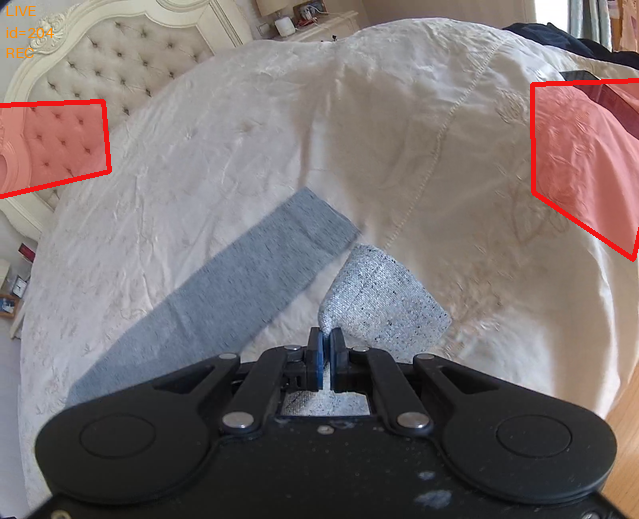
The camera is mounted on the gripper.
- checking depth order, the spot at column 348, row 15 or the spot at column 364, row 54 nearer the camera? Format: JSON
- {"result": "spot at column 364, row 54"}
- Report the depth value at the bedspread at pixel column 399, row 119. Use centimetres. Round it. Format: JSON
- {"result_cm": 38}
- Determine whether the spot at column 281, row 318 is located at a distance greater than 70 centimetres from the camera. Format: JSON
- {"result": false}
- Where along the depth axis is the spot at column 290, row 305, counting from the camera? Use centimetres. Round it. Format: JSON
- {"result_cm": 40}
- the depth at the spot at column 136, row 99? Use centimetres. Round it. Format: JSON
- {"result_cm": 120}
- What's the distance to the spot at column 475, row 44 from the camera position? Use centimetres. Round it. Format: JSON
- {"result_cm": 30}
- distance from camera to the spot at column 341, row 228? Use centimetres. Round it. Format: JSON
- {"result_cm": 42}
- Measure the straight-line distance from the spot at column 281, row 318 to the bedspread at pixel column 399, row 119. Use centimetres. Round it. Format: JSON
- {"result_cm": 32}
